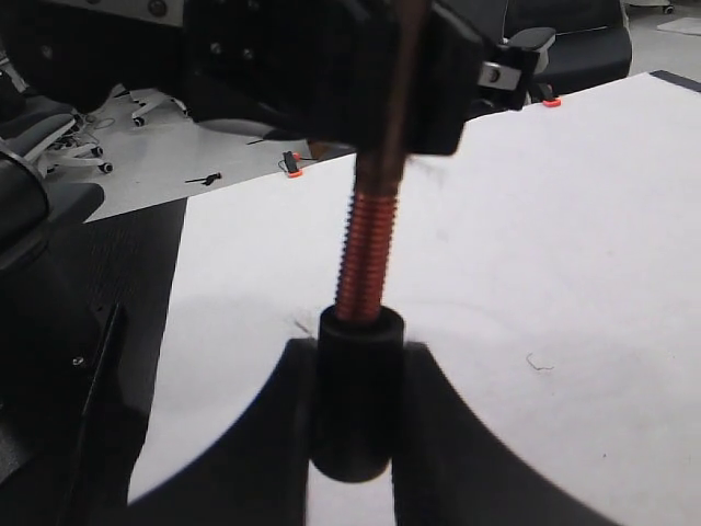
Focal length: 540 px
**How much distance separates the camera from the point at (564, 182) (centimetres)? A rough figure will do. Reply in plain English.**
The depth is 49 cm.

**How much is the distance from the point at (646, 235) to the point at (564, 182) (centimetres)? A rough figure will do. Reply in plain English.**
The distance is about 10 cm.

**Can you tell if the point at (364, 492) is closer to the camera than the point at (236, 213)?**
Yes

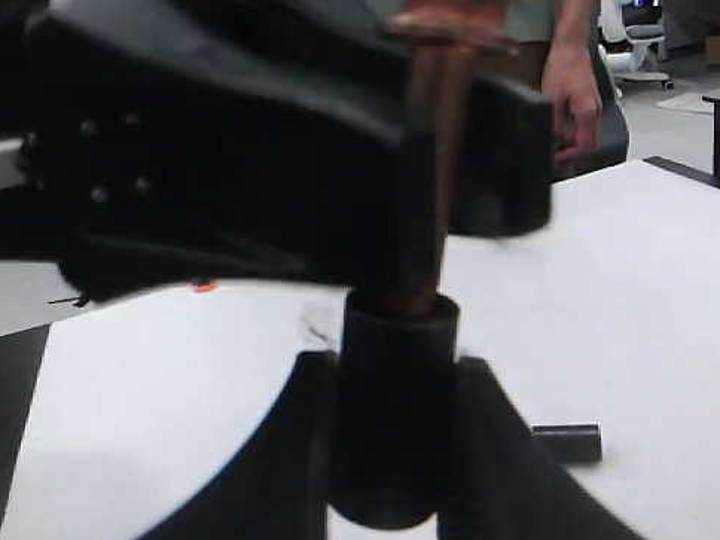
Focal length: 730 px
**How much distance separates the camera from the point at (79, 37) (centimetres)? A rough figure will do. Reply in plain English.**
The depth is 11 cm.

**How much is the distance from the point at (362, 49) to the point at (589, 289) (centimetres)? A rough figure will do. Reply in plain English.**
The distance is about 43 cm.

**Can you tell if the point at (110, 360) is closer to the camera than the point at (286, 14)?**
No

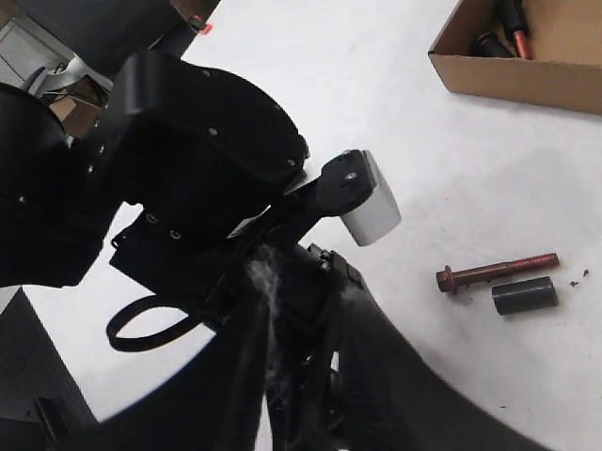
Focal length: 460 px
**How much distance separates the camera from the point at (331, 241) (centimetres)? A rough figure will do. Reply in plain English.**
The depth is 39 cm.

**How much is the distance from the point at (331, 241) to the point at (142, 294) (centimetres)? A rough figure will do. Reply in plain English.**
The distance is about 25 cm.

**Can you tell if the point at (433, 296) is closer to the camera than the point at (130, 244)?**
No

